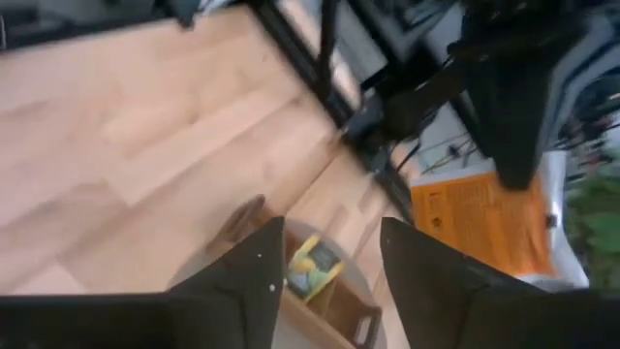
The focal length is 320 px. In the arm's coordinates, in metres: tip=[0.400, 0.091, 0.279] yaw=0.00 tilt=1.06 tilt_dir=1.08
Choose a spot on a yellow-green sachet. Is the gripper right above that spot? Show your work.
Yellow-green sachet: at (312, 267)
Going straight down, the gripper lands at: (124, 307)
Gap right in the image ~ 0.201 m
Gap up in the image ~ 0.064 m
Image right, in the arm's axes = (cos(yaw), sin(yaw)) = (cos(0.00), sin(0.00)) = (1.000, 0.000)
Image up, in the arm's axes = (-sin(yaw), cos(yaw)) = (0.000, 1.000)
Move = gap right * image right + gap up * image up = 0.201 * (1.000, 0.000) + 0.064 * (0.000, 1.000) = (0.201, 0.064) m
Goal = tip + move = (0.400, 0.091) + (0.201, 0.064) = (0.601, 0.155) m
Distance to move = sqrt(0.201**2 + 0.064**2) = 0.211 m
Lined up (within 0.02 m)? 0.211 >= 0.02, so no
